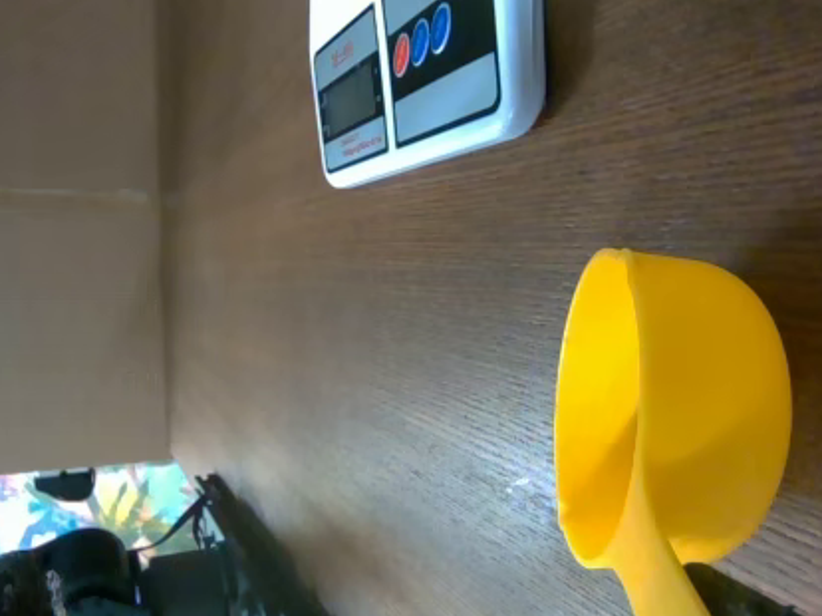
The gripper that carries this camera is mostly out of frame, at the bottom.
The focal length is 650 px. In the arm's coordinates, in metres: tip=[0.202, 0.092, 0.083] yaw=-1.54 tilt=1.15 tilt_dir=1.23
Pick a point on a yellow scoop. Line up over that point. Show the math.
Yellow scoop: pixel (676, 398)
Spot straight below the gripper: (772, 503)
Gap right in the image ≈ 0.008 m (measured in the arm's xy plane; from this camera angle, the point appears left of the landing spot)
Gap up in the image ≈ 0.027 m
Image right, in the arm's axes = (cos(yaw), sin(yaw)) = (cos(-1.54), sin(-1.54)) = (0.031, -1.000)
Image up, in the arm's axes = (-sin(yaw), cos(yaw)) = (1.000, 0.031)
Move = gap right × image right + gap up × image up = 0.008 × (0.031, -1.000) + 0.027 × (1.000, 0.031) = (0.027, -0.007) m
Target = tip + move = (0.202, 0.092) + (0.027, -0.007) = (0.229, 0.085) m
Distance to move = √(0.027² + (-0.007)²) = 0.028 m
Lined up before moving (within 0.02 m)? 0.028 ≥ 0.02, so no
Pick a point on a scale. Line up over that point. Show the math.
Scale: pixel (429, 66)
Spot straight below the gripper: (772, 503)
Gap right in the image ≈ -0.114 m
Gap up in the image ≈ 0.123 m
Image right, in the arm's axes = (cos(yaw), sin(yaw)) = (cos(-1.54), sin(-1.54)) = (0.031, -1.000)
Image up, in the arm's axes = (-sin(yaw), cos(yaw)) = (1.000, 0.031)
Move = gap right × image right + gap up × image up = -0.114 × (0.031, -1.000) + 0.123 × (1.000, 0.031) = (0.119, 0.118) m
Target = tip + move = (0.202, 0.092) + (0.119, 0.118) = (0.321, 0.210) m
Distance to move = √(0.119² + 0.118²) = 0.168 m
Lined up before moving (within 0.02 m)? 0.168 ≥ 0.02, so no
